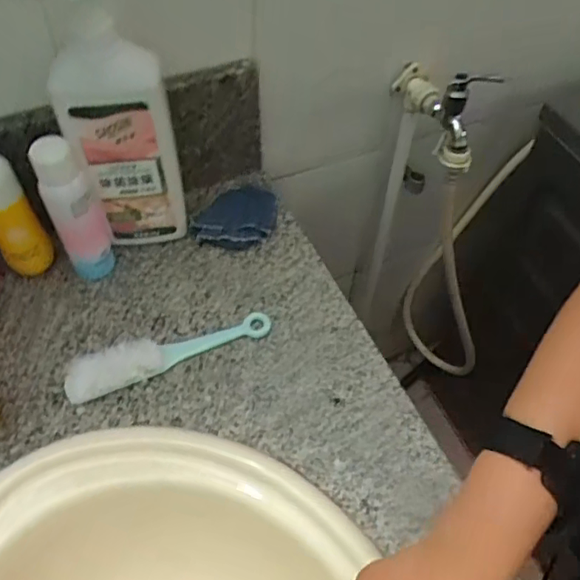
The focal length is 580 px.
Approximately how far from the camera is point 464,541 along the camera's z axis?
0.366 m

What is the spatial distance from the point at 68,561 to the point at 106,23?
17.74 inches

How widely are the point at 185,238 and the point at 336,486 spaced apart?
31.9 centimetres

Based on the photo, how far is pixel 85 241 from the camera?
59.7 centimetres

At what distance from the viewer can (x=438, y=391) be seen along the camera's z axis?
4.495 ft

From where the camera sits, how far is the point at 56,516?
1.624 ft

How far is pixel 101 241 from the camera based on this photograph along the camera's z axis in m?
0.614

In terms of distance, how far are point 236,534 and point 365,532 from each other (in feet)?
0.397

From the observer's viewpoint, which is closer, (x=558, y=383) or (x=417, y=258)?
(x=558, y=383)

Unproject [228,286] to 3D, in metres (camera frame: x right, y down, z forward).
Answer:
(-0.067, -0.004, 0.643)

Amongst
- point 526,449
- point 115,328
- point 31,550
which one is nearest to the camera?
point 526,449

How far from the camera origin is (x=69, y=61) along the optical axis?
48.2cm

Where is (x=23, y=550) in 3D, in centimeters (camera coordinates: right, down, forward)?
(-21.7, 21.1, 48.5)

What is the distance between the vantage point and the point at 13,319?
615 millimetres

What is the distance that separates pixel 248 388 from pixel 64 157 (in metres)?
0.278

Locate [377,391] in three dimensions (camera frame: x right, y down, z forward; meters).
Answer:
(0.086, 0.100, 0.580)

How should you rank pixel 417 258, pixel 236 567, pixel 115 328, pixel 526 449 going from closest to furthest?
pixel 526 449
pixel 236 567
pixel 115 328
pixel 417 258

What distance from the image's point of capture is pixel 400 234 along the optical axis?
1.103 metres

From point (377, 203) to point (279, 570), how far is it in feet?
2.123

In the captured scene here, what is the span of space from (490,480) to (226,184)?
462 mm

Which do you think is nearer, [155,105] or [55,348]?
[155,105]

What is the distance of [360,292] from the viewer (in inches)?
49.38
